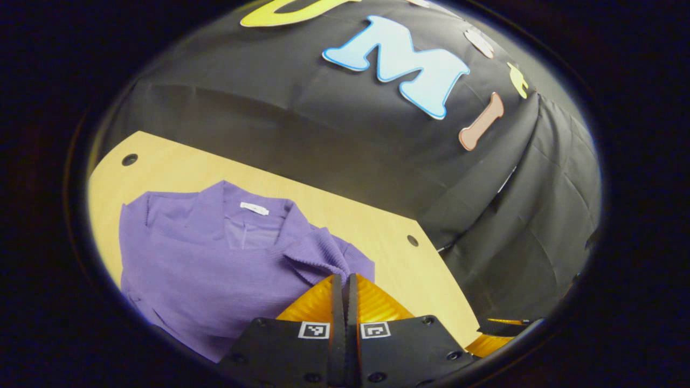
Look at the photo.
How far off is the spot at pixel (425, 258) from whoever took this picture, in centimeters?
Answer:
45.4 centimeters
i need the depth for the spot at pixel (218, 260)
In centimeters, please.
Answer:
16.9 centimeters
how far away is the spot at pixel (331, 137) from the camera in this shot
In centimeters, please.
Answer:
41.2 centimeters
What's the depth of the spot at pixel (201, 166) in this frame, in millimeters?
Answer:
304 millimeters
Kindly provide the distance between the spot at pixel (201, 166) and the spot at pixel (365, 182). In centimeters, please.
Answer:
46.4 centimeters
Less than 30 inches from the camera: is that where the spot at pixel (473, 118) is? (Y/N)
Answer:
Y
